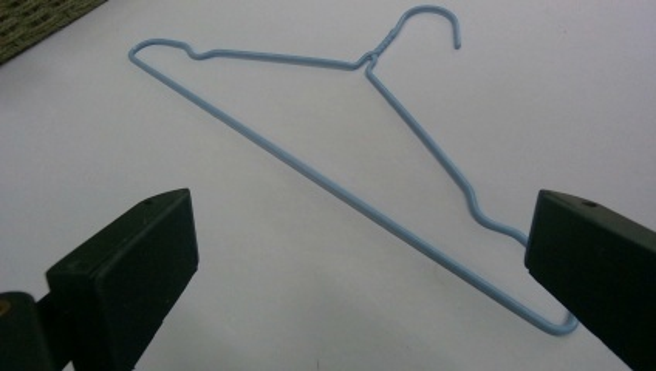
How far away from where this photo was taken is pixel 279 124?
0.257 metres

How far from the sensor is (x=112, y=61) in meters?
0.314

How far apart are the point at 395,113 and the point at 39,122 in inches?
11.72

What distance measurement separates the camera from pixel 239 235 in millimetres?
217

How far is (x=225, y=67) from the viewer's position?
29.4cm

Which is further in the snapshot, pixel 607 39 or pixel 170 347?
pixel 607 39

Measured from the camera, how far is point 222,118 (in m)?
0.265

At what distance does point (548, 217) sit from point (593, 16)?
29.3cm

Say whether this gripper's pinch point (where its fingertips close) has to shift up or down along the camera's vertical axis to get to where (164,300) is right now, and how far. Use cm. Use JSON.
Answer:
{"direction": "down", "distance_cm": 2.0}

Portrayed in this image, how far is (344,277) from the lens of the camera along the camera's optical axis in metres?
0.197

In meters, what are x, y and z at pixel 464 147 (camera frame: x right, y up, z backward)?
(0.094, 0.026, -0.230)

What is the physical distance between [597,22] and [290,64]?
25.5 centimetres

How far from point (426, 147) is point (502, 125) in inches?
2.21

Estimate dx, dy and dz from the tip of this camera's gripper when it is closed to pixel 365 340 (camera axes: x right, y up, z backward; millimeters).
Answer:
(12, -77, -68)

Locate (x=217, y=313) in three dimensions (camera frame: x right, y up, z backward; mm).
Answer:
(-64, -75, -195)

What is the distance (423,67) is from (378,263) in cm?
16.5

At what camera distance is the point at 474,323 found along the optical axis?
0.585ft

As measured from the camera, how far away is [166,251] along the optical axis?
7.7cm

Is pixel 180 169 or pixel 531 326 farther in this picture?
pixel 180 169

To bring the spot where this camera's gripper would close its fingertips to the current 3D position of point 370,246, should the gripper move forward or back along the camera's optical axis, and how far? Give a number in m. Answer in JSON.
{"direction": "forward", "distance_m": 0.092}

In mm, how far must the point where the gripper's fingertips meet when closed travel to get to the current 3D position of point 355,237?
100

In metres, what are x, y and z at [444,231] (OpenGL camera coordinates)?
(0.071, -0.028, -0.204)

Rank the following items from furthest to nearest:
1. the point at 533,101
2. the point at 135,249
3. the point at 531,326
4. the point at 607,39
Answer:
the point at 607,39 > the point at 533,101 > the point at 531,326 > the point at 135,249

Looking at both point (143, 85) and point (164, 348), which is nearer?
point (164, 348)

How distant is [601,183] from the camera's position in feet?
0.680

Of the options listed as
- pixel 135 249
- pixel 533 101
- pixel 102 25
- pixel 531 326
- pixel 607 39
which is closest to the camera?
pixel 135 249

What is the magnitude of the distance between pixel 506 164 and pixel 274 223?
15.7 cm
